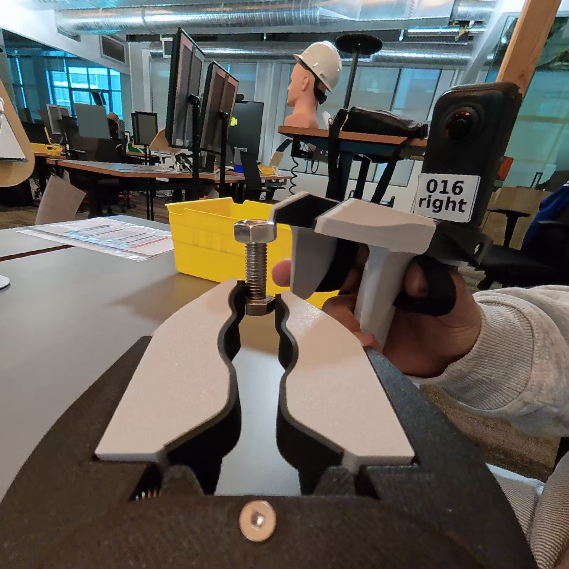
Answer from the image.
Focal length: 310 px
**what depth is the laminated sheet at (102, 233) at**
I'd estimate 640 mm.

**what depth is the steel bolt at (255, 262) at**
I'd estimate 131 mm.

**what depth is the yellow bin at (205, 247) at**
I'd estimate 446 mm.

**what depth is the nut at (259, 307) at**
I'd estimate 133 mm.

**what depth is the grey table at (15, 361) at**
I'd estimate 239 mm.

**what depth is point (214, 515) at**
I'd estimate 46 mm.

